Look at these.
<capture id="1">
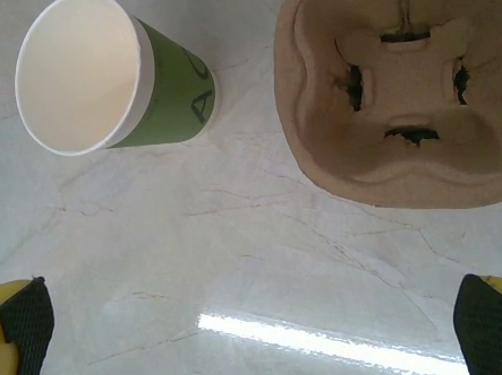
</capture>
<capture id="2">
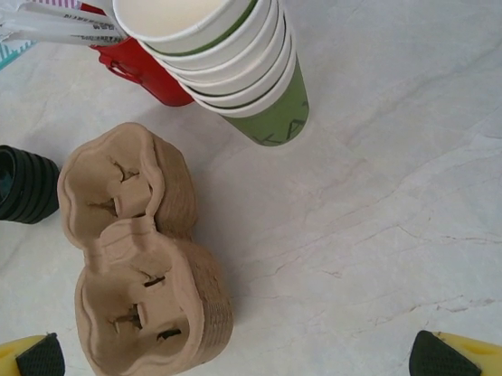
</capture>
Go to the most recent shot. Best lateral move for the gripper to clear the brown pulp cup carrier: right.
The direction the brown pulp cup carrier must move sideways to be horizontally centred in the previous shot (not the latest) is left.
